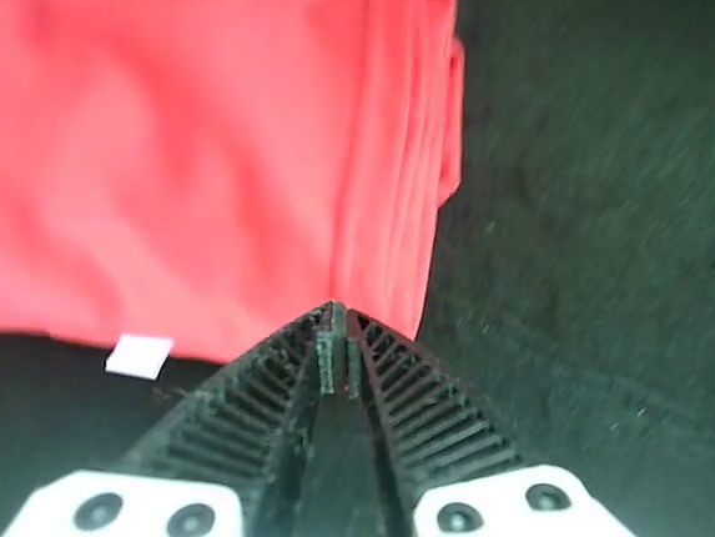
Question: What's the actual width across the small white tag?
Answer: 0.021 meters

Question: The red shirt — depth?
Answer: 0.215 meters

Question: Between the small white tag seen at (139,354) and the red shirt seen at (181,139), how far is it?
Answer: 0.082 meters

